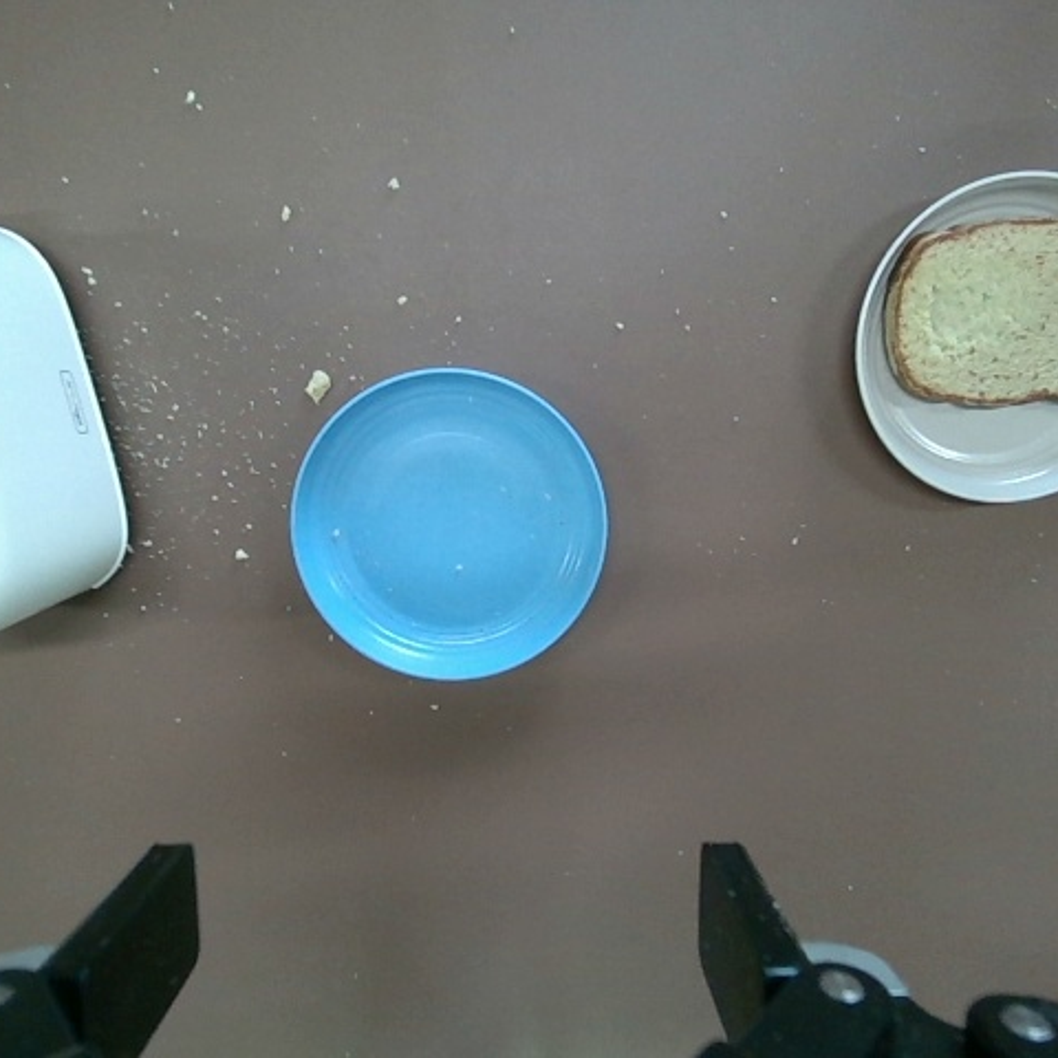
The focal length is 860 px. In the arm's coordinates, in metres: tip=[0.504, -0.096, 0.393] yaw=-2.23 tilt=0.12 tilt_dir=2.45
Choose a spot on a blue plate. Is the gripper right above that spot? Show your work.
Blue plate: pixel (450, 521)
Going straight down, the gripper lands at: (491, 506)
Offset right in the image ≈ -0.027 m
Offset up in the image ≈ -0.009 m
Image right, in the arm's axes = (cos(yaw), sin(yaw)) = (cos(-2.23), sin(-2.23)) = (-0.612, -0.790)
Image up, in the arm's axes = (-sin(yaw), cos(yaw)) = (0.790, -0.612)
Move = offset right × image right + offset up × image up = -0.027 × (-0.612, -0.790) + (-0.009) × (0.790, -0.612) = (0.009, 0.027) m
Target = tip + move = (0.504, -0.096) + (0.009, 0.027) = (0.513, -0.069) m
Length of the move = √(0.009² + 0.027²) = 0.028 m
Lined up (within 0.02 m)? 0.028 ≥ 0.02, so no
